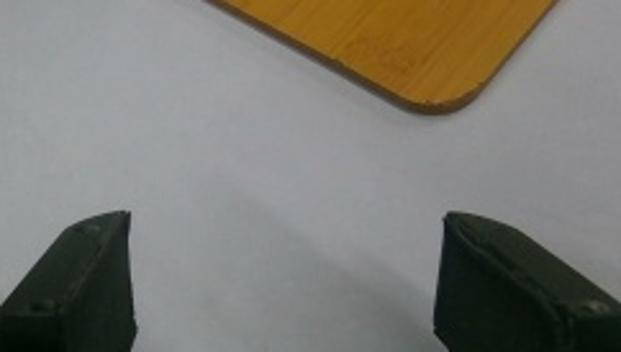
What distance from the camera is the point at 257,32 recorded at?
0.548 feet

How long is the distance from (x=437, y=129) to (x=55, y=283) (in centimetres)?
10.3

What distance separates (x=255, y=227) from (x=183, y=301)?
25mm

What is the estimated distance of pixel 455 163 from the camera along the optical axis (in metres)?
0.140

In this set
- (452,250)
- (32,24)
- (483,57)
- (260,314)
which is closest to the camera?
(452,250)

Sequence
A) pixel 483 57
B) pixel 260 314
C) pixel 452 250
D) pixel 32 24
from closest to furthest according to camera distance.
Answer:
pixel 452 250 < pixel 260 314 < pixel 483 57 < pixel 32 24

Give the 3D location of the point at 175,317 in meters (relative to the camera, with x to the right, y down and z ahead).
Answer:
(-0.032, 0.034, 0.129)

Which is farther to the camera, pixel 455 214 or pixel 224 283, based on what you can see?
pixel 224 283

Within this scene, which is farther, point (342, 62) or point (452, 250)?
point (342, 62)

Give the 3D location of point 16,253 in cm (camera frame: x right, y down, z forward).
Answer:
(-7.9, 2.1, 14.1)

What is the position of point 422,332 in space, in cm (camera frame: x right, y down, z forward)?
(2.4, 3.4, 12.2)

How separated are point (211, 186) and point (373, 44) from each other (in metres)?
0.058

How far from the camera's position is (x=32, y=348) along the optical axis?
2.48 inches

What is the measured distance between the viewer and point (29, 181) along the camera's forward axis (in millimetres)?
152

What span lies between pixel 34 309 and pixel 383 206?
8.9cm

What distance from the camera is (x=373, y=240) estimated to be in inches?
5.23

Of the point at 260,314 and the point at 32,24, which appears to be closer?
the point at 260,314

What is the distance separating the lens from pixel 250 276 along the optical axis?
5.19 inches

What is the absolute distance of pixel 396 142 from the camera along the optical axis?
14.5 centimetres

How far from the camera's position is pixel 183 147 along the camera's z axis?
5.93 inches

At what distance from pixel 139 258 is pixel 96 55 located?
0.236 ft

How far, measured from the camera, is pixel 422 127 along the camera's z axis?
0.479ft

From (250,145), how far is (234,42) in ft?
0.118
